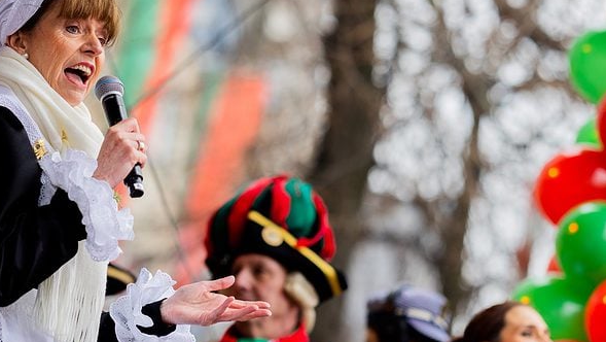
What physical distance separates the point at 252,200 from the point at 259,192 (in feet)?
0.15

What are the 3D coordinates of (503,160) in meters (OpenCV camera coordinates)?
(1.39, -0.07, 9.51)

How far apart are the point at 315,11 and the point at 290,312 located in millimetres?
7578

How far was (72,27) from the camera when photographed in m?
2.68

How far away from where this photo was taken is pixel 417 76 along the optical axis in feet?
31.6

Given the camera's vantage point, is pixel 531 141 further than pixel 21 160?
Yes

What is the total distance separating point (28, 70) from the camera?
2.60 meters

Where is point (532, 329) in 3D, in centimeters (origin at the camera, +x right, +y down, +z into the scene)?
(72, 49, 429)

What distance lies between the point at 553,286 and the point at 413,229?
16.2 ft

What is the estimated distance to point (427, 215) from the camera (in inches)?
385

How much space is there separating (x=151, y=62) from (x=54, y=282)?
1300 cm

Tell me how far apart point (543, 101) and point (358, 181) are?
138cm

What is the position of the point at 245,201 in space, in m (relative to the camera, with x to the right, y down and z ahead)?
(-0.18, 0.10, 4.33)

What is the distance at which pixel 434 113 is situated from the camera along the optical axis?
9659 millimetres

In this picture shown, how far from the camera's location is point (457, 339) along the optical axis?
4.44 meters

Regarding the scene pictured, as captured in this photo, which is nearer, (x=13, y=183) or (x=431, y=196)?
(x=13, y=183)

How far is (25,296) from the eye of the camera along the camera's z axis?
98.5 inches

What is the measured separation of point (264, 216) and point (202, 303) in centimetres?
163

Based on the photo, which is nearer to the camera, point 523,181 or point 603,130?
point 603,130

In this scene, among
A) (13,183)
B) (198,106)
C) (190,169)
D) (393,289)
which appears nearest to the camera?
(13,183)

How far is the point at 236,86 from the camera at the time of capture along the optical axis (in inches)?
633

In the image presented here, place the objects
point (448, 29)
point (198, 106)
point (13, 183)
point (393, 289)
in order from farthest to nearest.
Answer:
point (198, 106) → point (448, 29) → point (393, 289) → point (13, 183)

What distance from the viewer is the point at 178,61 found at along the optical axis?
16.8m
